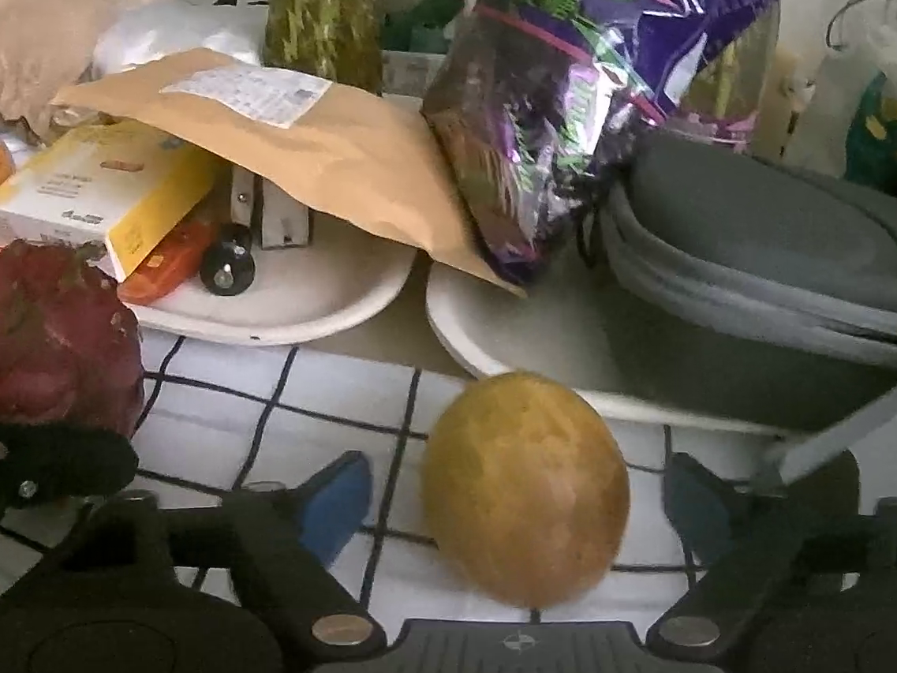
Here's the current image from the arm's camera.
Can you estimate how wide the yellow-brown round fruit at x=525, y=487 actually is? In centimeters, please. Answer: It's about 5.7 cm across.
